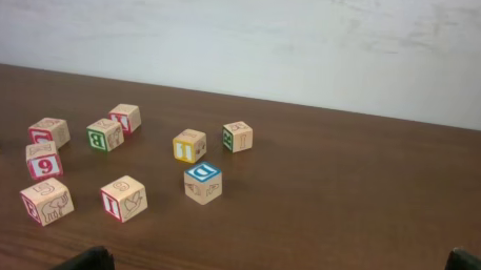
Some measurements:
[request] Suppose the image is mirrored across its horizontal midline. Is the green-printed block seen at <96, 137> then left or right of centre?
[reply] Left.
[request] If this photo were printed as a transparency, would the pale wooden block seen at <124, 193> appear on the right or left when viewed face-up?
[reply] Left.
